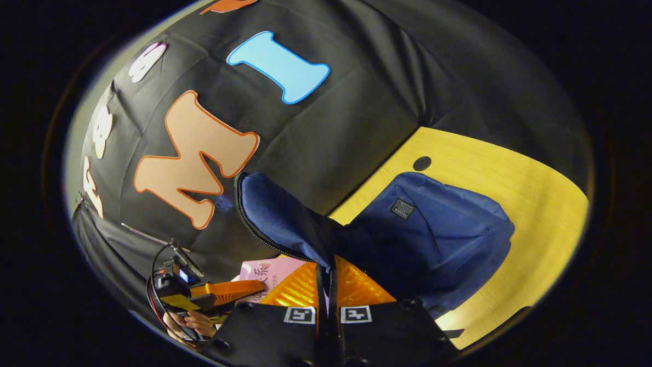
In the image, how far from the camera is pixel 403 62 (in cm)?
35.7

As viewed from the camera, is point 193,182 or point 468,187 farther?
point 193,182

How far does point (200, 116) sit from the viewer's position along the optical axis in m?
0.33

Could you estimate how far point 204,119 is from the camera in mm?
339

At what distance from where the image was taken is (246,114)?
371mm

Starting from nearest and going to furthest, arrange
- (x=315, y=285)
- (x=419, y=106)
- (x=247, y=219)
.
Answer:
(x=315, y=285) < (x=247, y=219) < (x=419, y=106)

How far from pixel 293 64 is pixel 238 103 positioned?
7.21 inches

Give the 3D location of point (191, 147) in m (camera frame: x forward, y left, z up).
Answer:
(0.344, 0.349, 0.106)

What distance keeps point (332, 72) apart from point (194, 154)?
16.99 inches

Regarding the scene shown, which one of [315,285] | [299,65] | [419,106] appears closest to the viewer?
[315,285]

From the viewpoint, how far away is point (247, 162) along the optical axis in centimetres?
41.4

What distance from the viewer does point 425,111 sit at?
1.503 ft

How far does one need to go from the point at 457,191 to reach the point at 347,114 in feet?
1.11

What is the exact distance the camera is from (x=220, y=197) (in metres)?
0.42

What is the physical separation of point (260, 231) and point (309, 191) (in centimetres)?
38.4

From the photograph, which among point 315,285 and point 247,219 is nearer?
point 315,285

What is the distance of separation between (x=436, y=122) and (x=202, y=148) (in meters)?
0.71

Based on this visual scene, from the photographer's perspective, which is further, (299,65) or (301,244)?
(299,65)

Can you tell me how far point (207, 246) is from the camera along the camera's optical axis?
47.6cm

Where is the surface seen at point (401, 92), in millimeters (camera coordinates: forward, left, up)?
(420, -224, 308)

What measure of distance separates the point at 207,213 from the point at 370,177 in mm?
519

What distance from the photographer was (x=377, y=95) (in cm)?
41.7

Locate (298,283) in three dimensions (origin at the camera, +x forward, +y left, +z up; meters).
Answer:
(0.094, 0.018, -0.072)
